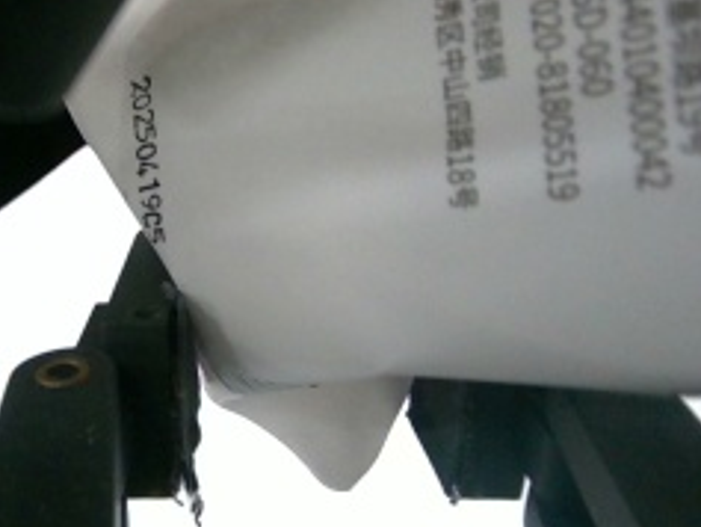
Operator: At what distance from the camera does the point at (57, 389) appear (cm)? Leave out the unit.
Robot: 6.5
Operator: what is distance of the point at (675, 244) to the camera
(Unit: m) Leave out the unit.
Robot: 0.058
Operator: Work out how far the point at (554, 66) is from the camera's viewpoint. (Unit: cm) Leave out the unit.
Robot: 5.8
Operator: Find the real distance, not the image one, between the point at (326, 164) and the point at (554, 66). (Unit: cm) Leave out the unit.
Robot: 2.2
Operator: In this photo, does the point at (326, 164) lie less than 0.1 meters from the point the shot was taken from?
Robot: yep
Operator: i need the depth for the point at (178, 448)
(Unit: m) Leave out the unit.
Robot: 0.078
